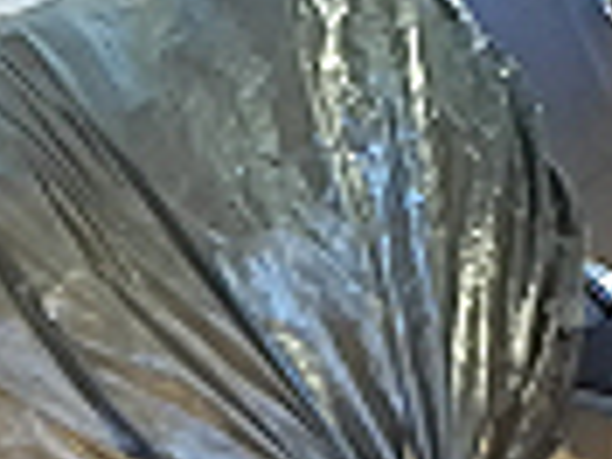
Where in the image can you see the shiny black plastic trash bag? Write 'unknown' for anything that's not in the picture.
x=191, y=267
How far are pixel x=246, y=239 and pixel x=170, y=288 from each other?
0.020m
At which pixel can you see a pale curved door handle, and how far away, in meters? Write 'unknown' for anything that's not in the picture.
unknown
